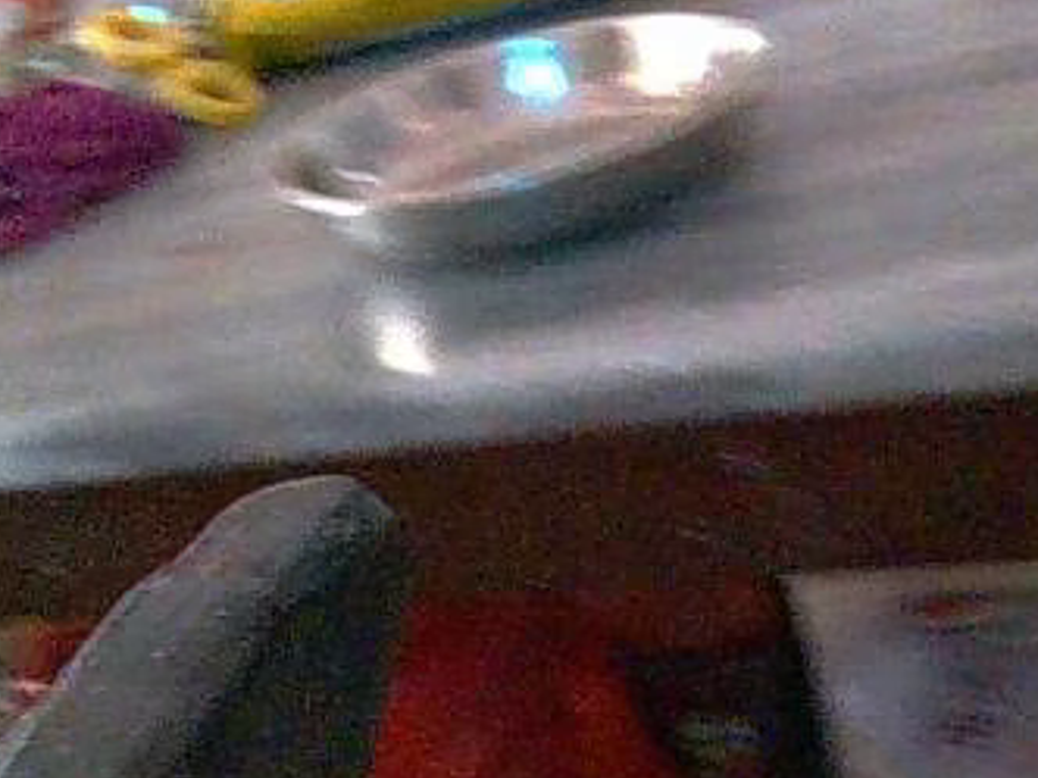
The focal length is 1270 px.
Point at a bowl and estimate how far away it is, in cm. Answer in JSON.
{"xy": [511, 145], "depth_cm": 40.4}
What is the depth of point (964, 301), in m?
0.272
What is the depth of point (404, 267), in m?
0.358
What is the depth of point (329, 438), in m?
0.300
